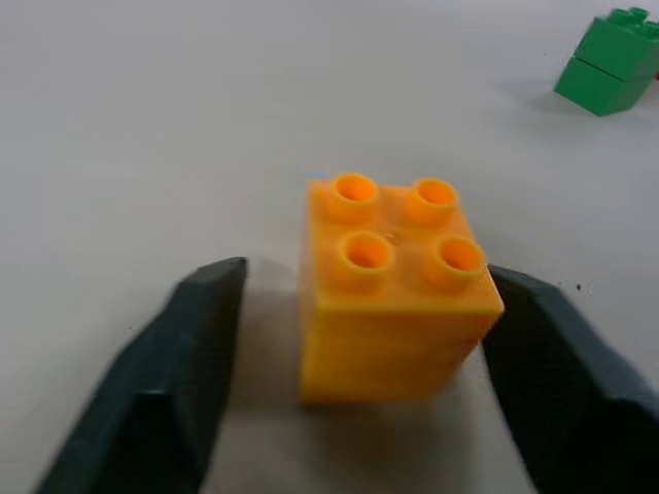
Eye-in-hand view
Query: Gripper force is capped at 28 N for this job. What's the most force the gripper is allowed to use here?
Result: 28 N
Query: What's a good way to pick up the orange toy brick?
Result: Line up with two opposite flat sides and squeeze gently, keeping clear of the studs on top.
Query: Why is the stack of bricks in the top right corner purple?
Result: It's green, not purple.
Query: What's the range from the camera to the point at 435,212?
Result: That's 3.2 inches.
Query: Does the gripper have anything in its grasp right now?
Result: No firm grip visible; an orange brick sits between the fingers.
